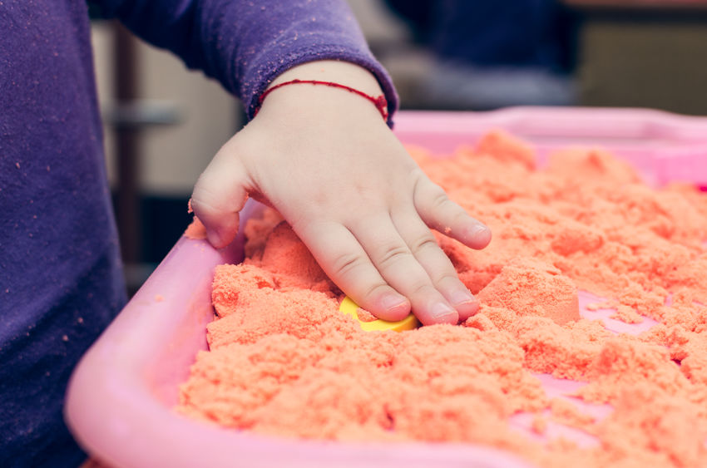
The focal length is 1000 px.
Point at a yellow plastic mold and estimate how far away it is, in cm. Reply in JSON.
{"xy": [378, 322], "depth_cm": 35.6}
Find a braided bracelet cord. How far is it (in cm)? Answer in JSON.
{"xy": [334, 85], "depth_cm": 39.6}
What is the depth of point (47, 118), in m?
0.43
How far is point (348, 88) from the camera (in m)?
0.40
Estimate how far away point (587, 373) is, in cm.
33.8
